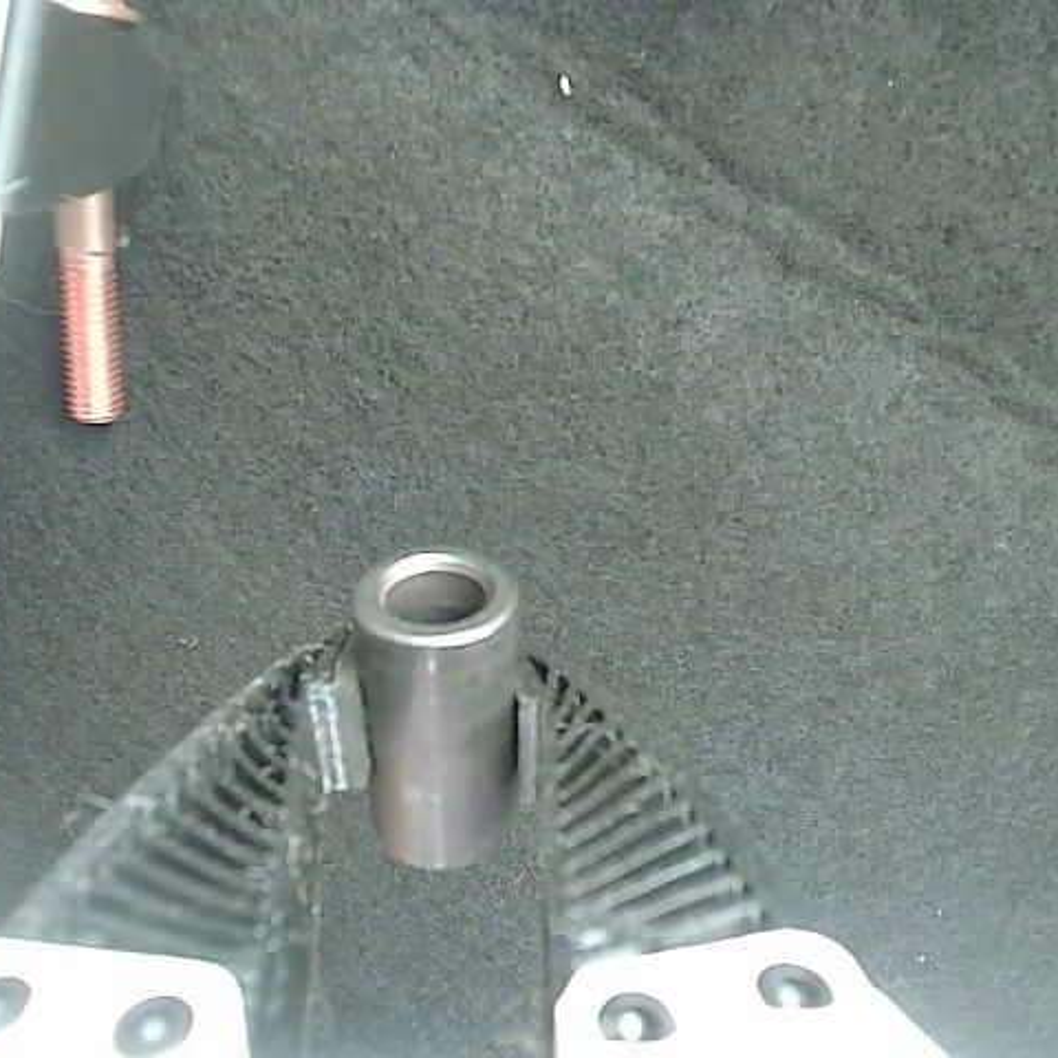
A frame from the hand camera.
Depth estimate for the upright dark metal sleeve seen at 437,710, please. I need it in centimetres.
Somewhere near 11.5 cm.
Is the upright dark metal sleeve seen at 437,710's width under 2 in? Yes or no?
yes
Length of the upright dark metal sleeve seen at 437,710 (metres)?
0.041 m or so.
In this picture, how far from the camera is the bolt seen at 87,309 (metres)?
Looks like 0.178 m.
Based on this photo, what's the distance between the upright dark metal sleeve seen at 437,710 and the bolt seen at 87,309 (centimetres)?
Straight line: 11.0 cm.
